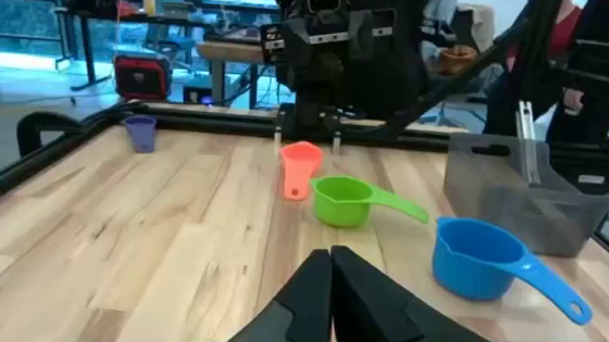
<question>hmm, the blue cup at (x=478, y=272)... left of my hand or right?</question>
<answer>Right</answer>
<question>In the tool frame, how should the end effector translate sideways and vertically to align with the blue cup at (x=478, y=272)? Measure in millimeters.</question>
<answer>155 millimeters to the right; 131 millimeters down</answer>
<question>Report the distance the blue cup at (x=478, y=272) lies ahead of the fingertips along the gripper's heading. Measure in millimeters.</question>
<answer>About 218 millimeters</answer>
